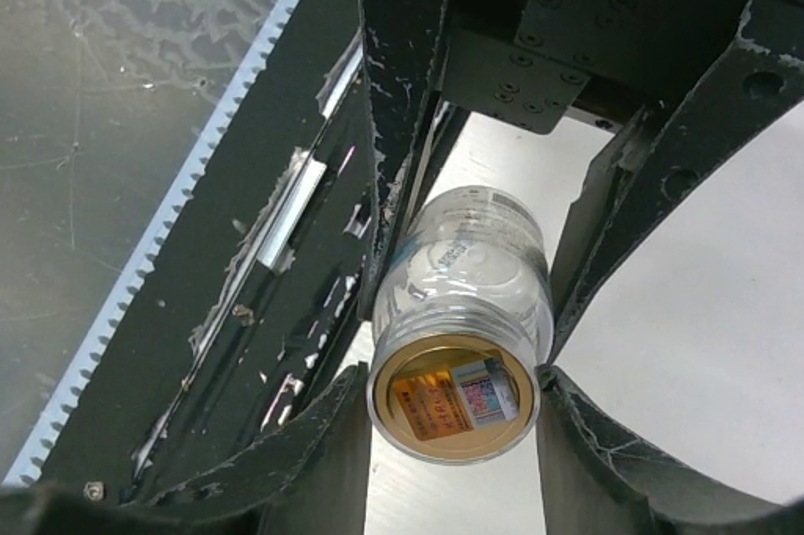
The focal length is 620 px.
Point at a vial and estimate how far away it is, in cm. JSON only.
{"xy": [462, 306], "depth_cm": 14.2}
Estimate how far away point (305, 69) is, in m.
0.369
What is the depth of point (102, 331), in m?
0.350
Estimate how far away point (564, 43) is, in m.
0.148
